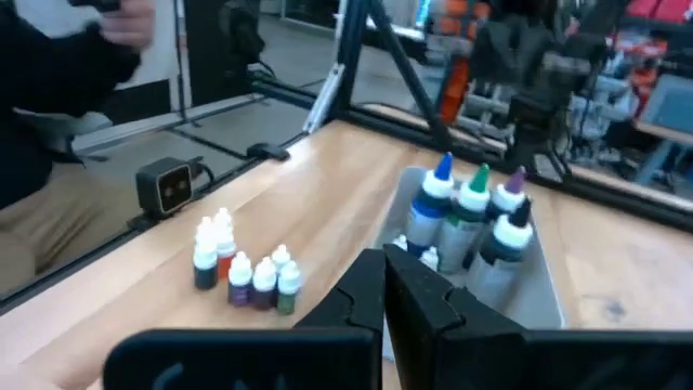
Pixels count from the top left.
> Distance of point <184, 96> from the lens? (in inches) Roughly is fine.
About 101 inches.
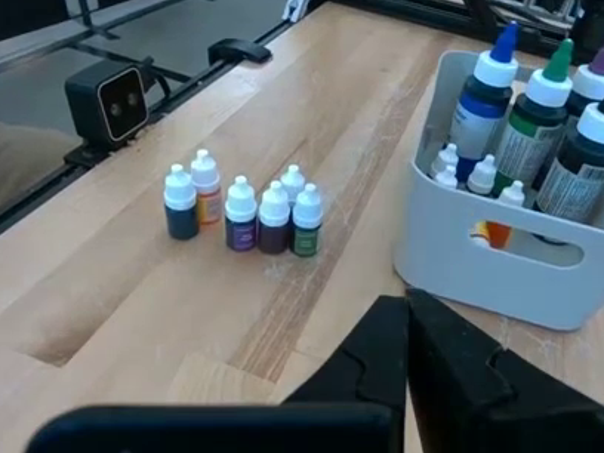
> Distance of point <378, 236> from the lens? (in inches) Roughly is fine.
About 13 inches.
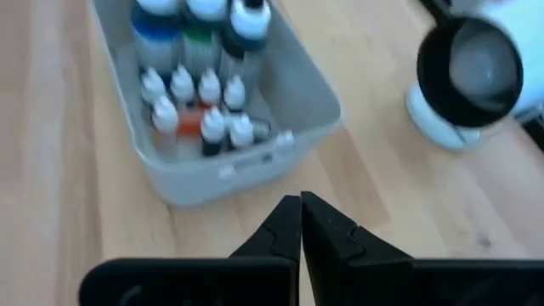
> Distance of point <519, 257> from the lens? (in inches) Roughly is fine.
About 11 inches.
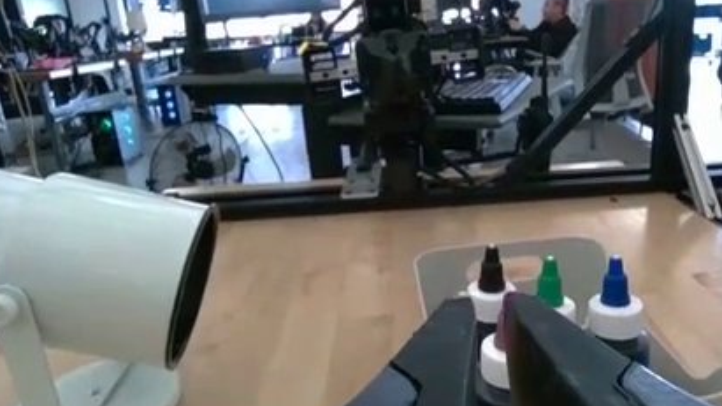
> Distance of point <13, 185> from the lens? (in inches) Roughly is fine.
About 14 inches.
